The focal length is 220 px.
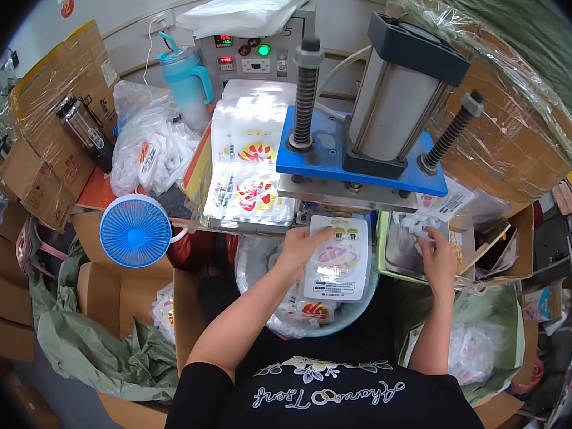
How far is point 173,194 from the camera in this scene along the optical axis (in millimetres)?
503

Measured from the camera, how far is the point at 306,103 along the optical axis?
0.203 metres

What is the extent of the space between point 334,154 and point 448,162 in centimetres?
24.8

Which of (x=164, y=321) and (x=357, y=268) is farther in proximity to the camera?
(x=164, y=321)

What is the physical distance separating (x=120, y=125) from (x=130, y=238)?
412 millimetres

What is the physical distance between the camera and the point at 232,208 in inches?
17.89

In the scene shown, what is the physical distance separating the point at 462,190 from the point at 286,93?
45.7cm

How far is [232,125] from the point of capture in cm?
48.5

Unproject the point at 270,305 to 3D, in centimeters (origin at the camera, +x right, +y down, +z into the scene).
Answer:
(-2.5, 14.5, 32.9)

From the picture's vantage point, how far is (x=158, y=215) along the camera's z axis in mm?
423

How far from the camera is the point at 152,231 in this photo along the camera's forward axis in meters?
0.417

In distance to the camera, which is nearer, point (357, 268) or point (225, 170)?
point (357, 268)

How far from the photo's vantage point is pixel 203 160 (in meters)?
0.469

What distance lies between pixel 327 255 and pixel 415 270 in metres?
0.237

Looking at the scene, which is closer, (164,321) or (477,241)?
(477,241)

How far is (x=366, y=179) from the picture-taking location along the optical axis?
24.8cm

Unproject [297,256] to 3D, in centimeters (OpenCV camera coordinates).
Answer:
(1.9, 6.8, 35.0)

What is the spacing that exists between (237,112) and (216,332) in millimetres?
470

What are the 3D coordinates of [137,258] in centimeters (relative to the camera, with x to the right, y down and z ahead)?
(-33.1, 9.5, 39.7)

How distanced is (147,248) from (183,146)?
0.912 ft

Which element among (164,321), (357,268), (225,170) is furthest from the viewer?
(164,321)

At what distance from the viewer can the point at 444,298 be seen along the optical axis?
0.969 feet

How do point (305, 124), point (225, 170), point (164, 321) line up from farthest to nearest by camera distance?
point (164, 321), point (225, 170), point (305, 124)
